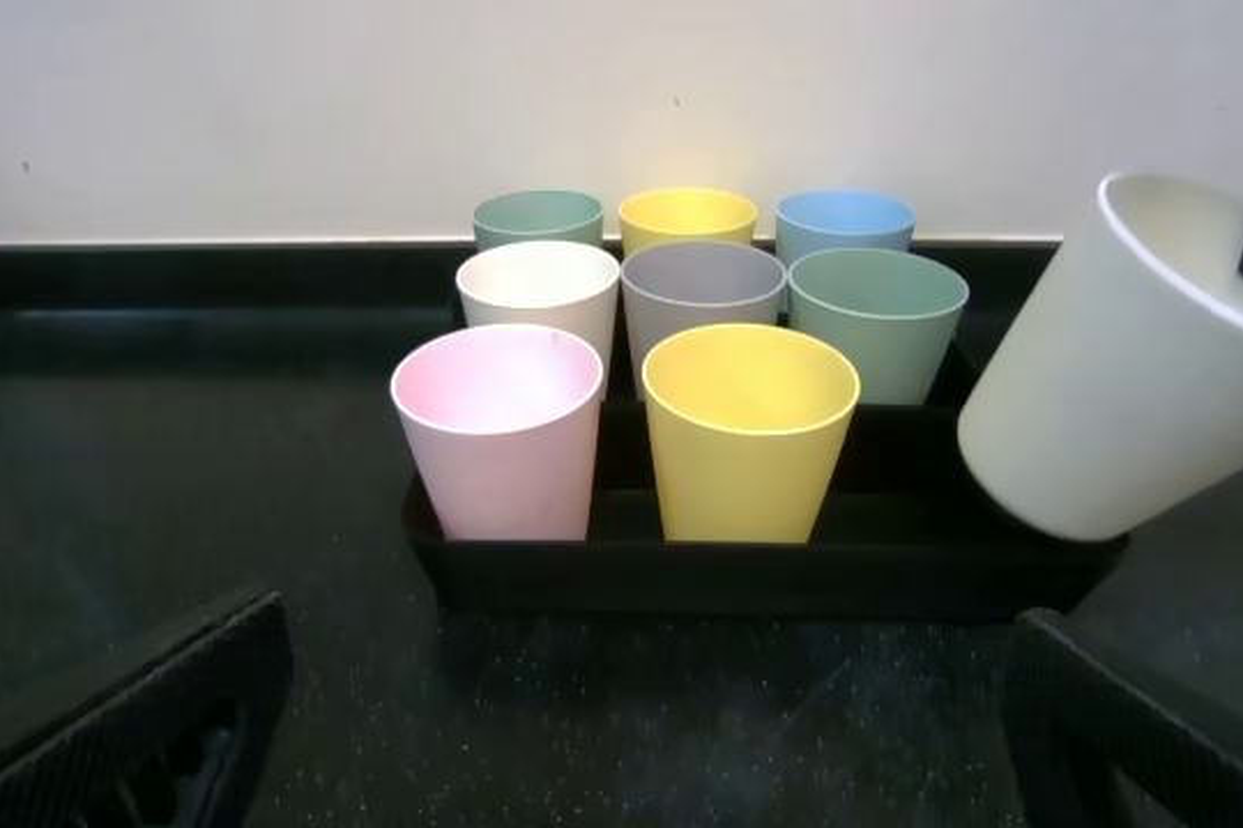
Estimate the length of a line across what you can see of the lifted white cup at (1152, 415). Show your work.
True size ≈ 8.7 cm
Edges: (1077, 539), (1240, 274)
Size in the image = √((1240 − 1077)² + (539 − 274)²) = 311 px
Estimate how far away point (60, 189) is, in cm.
51.5
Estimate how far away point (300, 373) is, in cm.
46.3
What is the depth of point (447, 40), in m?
0.460
